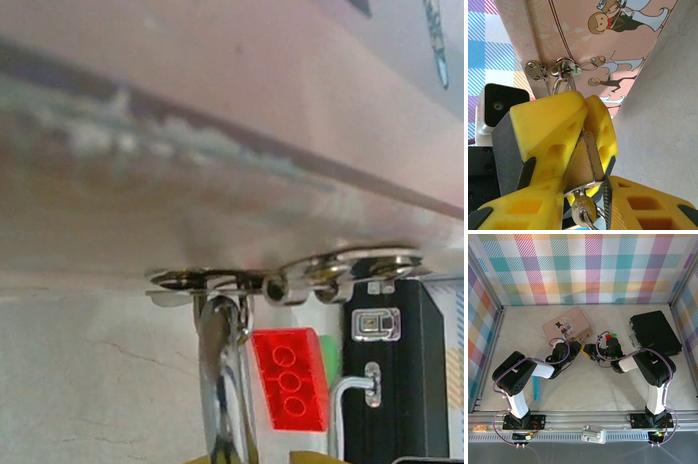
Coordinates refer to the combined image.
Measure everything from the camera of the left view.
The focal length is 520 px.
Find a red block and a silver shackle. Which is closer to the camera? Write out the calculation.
Red block: pixel (289, 377), depth ≈ 28.8 cm
Silver shackle: pixel (223, 387), depth ≈ 6.8 cm
Depths: 6.8 < 28.8
Closer to the camera: silver shackle
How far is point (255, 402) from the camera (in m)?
0.282
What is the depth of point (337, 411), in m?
0.405
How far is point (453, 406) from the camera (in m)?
0.709
